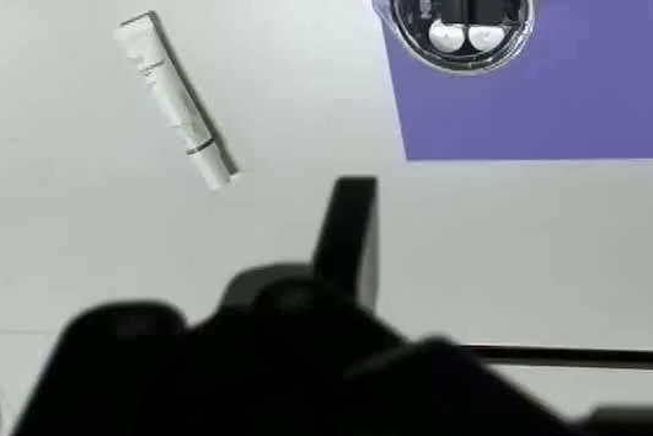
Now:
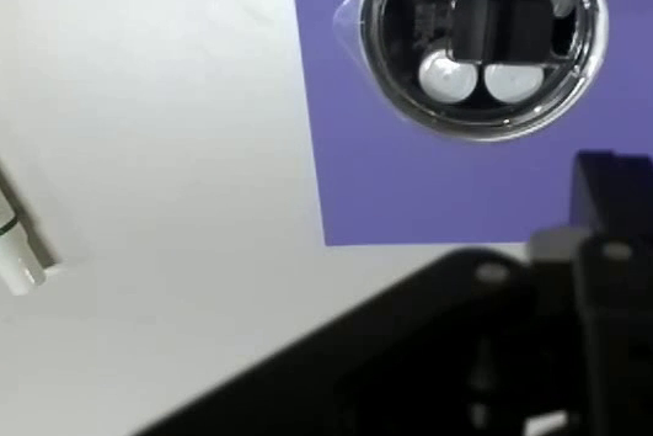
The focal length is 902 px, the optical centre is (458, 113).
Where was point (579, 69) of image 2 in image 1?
[522, 29]
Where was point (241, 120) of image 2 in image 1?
[347, 72]
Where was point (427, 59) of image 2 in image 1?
[433, 25]
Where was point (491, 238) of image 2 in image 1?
[519, 157]
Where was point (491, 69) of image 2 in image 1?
[472, 30]
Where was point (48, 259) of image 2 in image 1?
[233, 168]
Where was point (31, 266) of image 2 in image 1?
[222, 172]
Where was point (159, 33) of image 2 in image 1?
[294, 16]
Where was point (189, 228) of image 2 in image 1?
[318, 147]
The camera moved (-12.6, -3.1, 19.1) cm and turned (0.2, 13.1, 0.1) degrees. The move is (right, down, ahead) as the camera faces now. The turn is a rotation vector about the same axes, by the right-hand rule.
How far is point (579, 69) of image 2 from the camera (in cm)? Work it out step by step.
In image 1: (522, 29)
Lens distortion: small
Without the rotation = (522, 29) rotated by (-0.2, -13.1, -0.1) degrees = (314, 31)
Shift in x = 314 − 579 = -265 px
Pixels from centre = 314 − 458 = -144 px
Depth = (focal length × move right − pixels from centre × move ahead) ÷ shift = (902 × (-12.6) − (-144) × 19.1) ÷ (-265) = (-11365.2 − (-2750.4)) ÷ (-265) = -8614.8 ÷ (-265) = 32.5 cm
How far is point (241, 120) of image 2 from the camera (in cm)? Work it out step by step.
In image 1: (347, 72)
Lens distortion: small
Without the rotation = (347, 72) rotated by (-0.2, -13.1, -0.1) degrees = (128, 73)
Shift in x = 128 − 241 = -113 px
Pixels from centre = 128 − 458 = -330 px
Depth = (focal length × move right − pixels from centre × move ahead) ÷ shift = (902 × (-12.6) − (-330) × 19.1) ÷ (-113) = (-11365.2 − (-6303)) ÷ (-113) = -5062.2 ÷ (-113) = 44.8 cm
